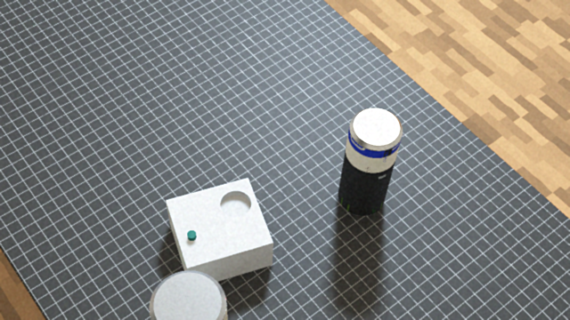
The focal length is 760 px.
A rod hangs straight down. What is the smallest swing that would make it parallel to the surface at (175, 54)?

90 deg

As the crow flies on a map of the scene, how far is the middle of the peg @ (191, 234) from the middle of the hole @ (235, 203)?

6 cm

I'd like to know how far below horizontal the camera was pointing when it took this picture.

55 deg

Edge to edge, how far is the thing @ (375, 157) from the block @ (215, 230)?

10 cm

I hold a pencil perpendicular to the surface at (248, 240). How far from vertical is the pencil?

0 deg

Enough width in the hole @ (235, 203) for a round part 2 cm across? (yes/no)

yes

